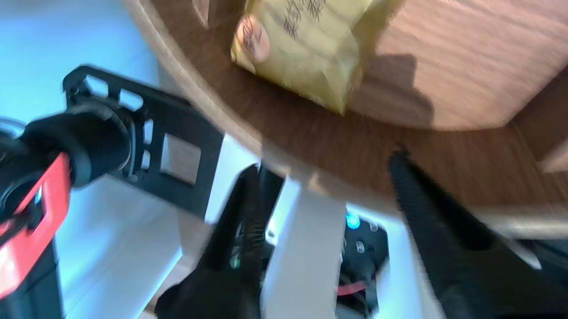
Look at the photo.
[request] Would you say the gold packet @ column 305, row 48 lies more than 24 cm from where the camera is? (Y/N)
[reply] N
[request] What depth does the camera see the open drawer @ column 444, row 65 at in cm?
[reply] 21.9
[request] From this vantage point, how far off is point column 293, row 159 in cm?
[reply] 19.9
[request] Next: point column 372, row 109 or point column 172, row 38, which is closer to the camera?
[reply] point column 172, row 38
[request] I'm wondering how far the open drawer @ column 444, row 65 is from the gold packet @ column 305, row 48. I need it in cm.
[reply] 11.4
